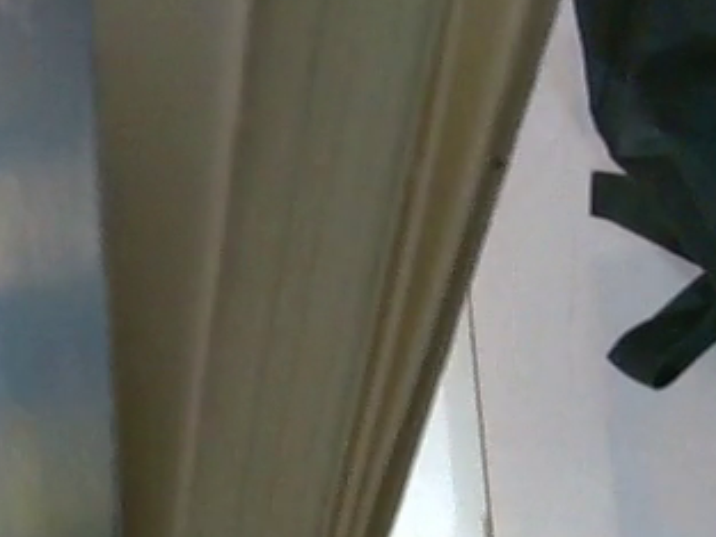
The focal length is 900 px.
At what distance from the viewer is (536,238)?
62.0cm

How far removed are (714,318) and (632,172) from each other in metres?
0.07

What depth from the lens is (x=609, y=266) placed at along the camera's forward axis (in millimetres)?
520

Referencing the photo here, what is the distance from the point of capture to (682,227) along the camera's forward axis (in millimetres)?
324

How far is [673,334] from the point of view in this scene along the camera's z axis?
391mm

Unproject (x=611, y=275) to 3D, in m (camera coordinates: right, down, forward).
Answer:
(0.136, 0.004, 0.518)

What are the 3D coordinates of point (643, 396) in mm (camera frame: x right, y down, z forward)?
(146, 67, 491)

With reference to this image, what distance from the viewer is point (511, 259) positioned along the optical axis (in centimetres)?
67.1

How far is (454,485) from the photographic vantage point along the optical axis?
0.79 m

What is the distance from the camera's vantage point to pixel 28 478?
0.255ft

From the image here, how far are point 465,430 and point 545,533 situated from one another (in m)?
0.16

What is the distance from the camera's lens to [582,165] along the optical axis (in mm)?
549

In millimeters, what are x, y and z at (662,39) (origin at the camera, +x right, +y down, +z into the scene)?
(96, -73, 309)

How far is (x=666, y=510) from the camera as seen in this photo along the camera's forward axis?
474 mm
